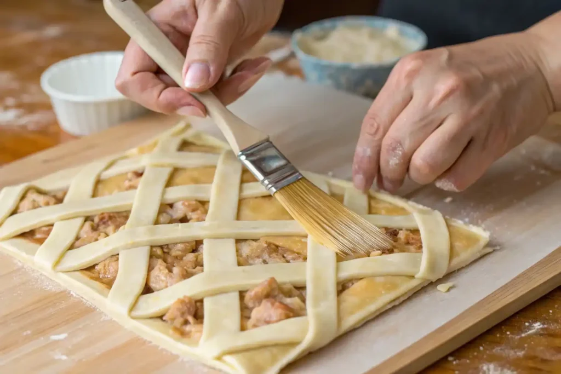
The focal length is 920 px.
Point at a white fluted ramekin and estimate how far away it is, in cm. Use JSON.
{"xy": [88, 92], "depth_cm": 80.4}
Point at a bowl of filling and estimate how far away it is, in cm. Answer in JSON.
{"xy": [354, 50], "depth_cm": 81.7}
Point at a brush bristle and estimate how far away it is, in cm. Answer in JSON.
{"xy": [330, 220], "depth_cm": 58.3}
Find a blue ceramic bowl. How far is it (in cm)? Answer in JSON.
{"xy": [351, 70], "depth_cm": 77.7}
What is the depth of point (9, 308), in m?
0.564
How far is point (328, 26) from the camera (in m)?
0.852
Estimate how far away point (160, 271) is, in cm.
56.0
